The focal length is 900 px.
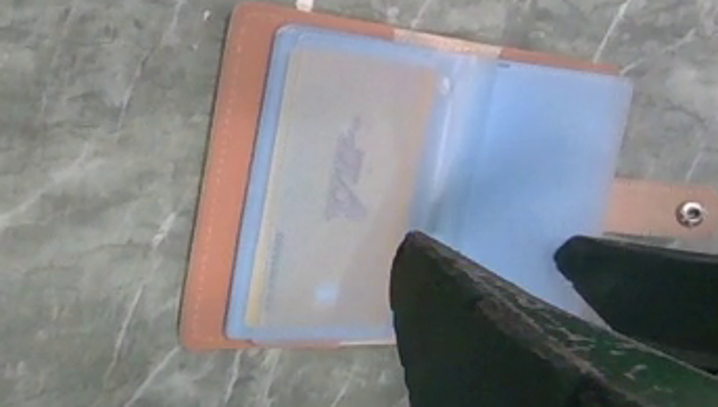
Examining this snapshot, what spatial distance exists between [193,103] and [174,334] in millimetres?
71

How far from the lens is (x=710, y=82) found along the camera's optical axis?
0.390m

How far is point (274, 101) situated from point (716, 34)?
20.8cm

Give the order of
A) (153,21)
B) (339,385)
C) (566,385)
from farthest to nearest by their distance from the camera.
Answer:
(339,385) > (153,21) > (566,385)

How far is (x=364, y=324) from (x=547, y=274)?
75 millimetres

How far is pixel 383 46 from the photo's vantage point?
280mm

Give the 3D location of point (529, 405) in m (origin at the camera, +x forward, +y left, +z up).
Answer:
(0.102, -0.017, -0.021)

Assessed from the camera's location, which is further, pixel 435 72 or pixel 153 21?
pixel 435 72

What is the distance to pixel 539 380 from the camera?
99 millimetres

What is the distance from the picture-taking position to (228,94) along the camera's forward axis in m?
0.253

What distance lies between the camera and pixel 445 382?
0.422 feet

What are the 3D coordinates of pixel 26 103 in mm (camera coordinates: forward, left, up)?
(227, 88, 26)

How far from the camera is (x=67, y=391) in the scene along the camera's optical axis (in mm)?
254

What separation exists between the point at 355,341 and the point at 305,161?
7.1 centimetres

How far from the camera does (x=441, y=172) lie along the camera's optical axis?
301mm

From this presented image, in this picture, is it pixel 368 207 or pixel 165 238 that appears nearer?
pixel 165 238

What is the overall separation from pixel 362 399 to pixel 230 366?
56mm

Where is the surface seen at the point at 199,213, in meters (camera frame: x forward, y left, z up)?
(0.264, 0.047, -0.003)

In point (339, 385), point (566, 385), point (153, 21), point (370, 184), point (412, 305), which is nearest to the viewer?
point (566, 385)

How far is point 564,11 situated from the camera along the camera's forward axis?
0.334m

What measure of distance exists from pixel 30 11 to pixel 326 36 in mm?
87

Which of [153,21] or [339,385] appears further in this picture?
[339,385]

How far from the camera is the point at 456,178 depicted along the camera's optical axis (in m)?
0.304
